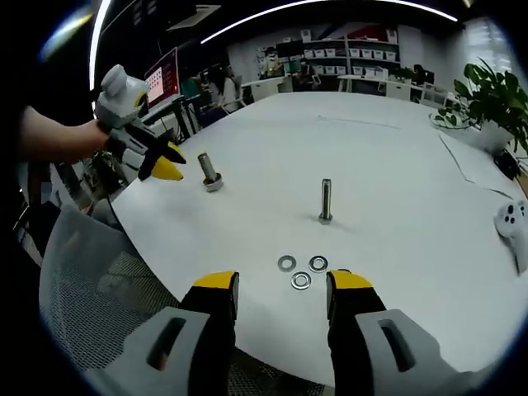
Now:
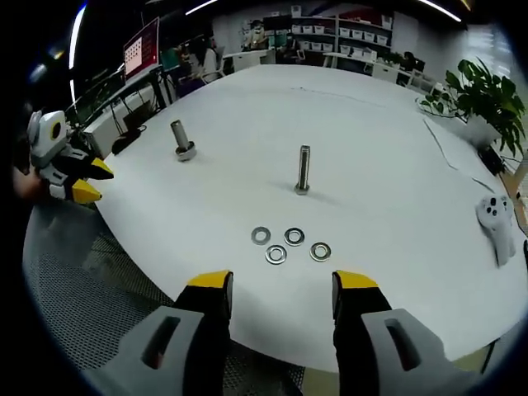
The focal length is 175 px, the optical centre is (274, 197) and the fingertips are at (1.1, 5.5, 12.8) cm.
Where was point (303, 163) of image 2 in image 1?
[325, 195]
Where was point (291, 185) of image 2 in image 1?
[315, 215]
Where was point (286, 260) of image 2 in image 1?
[310, 285]
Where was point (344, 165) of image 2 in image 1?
[364, 192]
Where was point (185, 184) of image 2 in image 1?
[213, 214]
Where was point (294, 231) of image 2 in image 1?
[318, 259]
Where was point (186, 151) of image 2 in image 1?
[213, 182]
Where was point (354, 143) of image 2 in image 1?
[373, 170]
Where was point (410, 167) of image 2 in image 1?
[427, 187]
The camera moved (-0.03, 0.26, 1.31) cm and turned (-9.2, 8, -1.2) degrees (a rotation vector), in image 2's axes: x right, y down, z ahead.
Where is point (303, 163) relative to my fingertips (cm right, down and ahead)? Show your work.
Same point in image 1: (325, 195)
Lens distortion: small
Without the rotation = (325, 195) rotated by (9.2, -8, 1.2) degrees = (300, 168)
Shift in y = 168 − 163 = 5 px, too small to triangulate
Depth ≈ 16.9 cm
Right of the camera = (x − centre x) × depth / focal length = (303 − 274) × 16.9 / 175 = 2.8 cm
Down from the camera = (y − centre y) × depth / focal length = (163 − 197) × 16.9 / 175 = -3.3 cm
Offset = (right, down, depth) − fingertips = (2.8, -3.3, 16.9) − (1.1, 5.5, 12.8) = (1.7, -8.8, 4.1) cm
Between the fingers? no
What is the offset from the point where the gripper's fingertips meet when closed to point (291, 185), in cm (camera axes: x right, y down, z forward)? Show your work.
Same point in image 1: (315, 215)
Lens distortion: small
Without the rotation = (315, 215) rotated by (9.2, -8, 1.2) degrees = (290, 187)
Shift in y = 187 − 185 = 2 px, too small to triangulate
Depth ≈ 21.0 cm
Right of the camera = (x − centre x) × depth / focal length = (291 − 274) × 21.0 / 175 = 2.0 cm
Down from the camera = (y − centre y) × depth / focal length = (185 − 197) × 21.0 / 175 = -1.4 cm
Offset = (right, down, depth) − fingertips = (2.0, -1.4, 21.0) − (1.1, 5.5, 12.8) = (0.9, -6.9, 8.2) cm
Between the fingers? no
